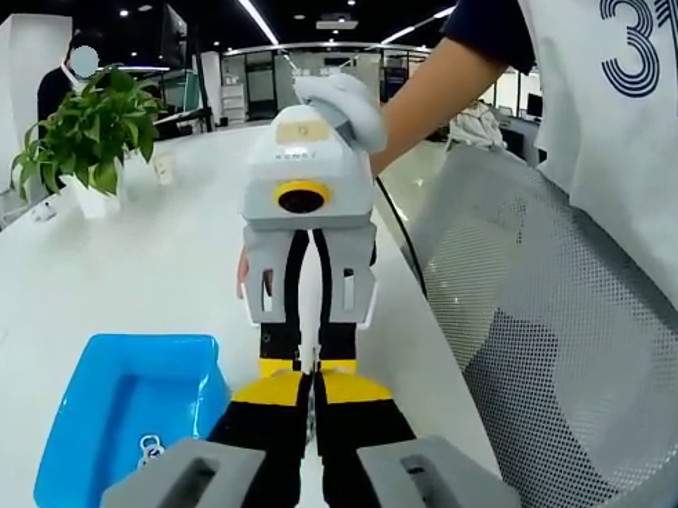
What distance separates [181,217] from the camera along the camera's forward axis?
0.493 m

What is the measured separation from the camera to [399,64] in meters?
5.121

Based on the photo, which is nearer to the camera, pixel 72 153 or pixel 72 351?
pixel 72 351

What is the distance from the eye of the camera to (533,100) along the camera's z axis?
10.052ft

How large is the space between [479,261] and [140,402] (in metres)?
0.364

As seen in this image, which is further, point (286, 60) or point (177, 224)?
point (286, 60)

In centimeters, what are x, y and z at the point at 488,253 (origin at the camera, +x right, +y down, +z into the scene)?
(16.6, 0.1, 29.4)

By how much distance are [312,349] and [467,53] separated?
339mm

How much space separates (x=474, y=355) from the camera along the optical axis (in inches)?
10.48

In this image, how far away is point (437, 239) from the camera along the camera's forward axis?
0.358 meters

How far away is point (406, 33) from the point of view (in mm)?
4600

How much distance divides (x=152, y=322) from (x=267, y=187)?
0.240 m

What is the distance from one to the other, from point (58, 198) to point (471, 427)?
4.202ft

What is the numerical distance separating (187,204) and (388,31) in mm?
6172

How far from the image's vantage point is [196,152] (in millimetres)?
1041

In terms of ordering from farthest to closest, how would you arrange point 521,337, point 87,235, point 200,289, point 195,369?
point 87,235
point 200,289
point 521,337
point 195,369

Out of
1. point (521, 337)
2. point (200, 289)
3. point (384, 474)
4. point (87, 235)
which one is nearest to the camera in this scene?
point (384, 474)

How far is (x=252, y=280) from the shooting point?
0.176 m

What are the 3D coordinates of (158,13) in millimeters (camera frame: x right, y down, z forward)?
(-2470, -3450, 2452)

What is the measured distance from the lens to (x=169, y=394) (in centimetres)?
19.4

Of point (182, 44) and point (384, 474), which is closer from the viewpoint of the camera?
point (384, 474)

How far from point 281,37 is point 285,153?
6439mm

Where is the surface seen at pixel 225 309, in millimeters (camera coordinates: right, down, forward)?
(-121, 61, 293)
